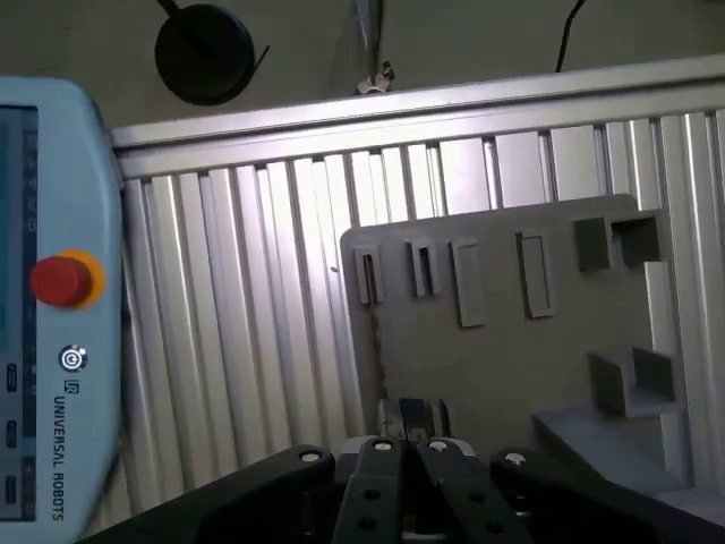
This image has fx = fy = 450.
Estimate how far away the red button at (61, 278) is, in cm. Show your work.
True size ≈ 2.7 cm
Edge pixels: (57, 304), (65, 257)
Size in pixels = √((65 − 57)² + (304 − 257)²) = 48 px
Distance = focal length × true size ÷ size in pixels = 450 × 2.7 ÷ 48 = 25.3 cm
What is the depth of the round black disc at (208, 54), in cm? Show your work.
True size ≈ 23.6 cm
Edge pixels: (155, 54), (254, 54)
Size in pixels = 254 − 155 = 99 px
Distance = focal length × true size ÷ size in pixels = 450 × 23.6 ÷ 99 = 107.3 cm
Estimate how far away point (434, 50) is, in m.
1.119
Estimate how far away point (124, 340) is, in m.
0.309
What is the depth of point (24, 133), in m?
0.273
